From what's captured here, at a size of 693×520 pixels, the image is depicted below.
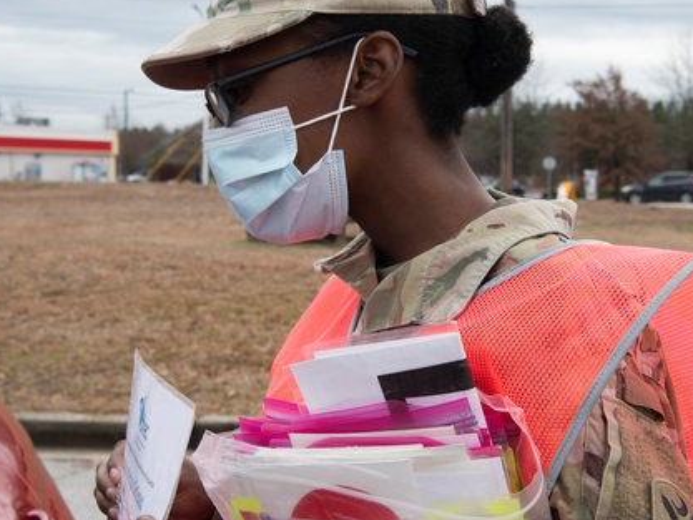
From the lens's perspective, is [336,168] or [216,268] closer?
[336,168]

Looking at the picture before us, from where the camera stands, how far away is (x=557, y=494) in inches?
44.1

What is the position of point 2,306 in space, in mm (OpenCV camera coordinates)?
(-2707, 383, 9757)

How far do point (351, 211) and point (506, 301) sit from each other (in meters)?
0.38

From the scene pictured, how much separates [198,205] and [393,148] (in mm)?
25956

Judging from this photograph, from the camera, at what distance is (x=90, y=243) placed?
15.3m

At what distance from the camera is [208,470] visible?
1.21m

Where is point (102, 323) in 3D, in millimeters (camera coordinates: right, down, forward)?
(-1804, 479, 9075)

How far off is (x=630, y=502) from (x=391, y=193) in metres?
0.55

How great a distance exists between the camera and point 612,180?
5180 cm

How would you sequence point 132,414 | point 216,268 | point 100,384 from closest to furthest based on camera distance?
point 132,414 < point 100,384 < point 216,268

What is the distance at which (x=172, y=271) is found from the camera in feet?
38.2

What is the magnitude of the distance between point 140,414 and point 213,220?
20.3 meters

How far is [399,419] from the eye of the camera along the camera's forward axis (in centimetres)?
115

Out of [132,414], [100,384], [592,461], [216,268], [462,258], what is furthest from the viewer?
[216,268]

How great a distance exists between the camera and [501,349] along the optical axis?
1208mm

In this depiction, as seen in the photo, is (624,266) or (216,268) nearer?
(624,266)

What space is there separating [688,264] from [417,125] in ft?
1.26

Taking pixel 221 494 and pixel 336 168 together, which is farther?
pixel 336 168

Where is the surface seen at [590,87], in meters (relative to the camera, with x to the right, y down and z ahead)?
(10.77, -7.60, 52.41)

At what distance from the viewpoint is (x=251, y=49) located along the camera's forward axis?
4.96 ft

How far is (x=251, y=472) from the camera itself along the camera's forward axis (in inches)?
46.2

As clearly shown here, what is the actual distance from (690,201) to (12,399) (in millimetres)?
41547
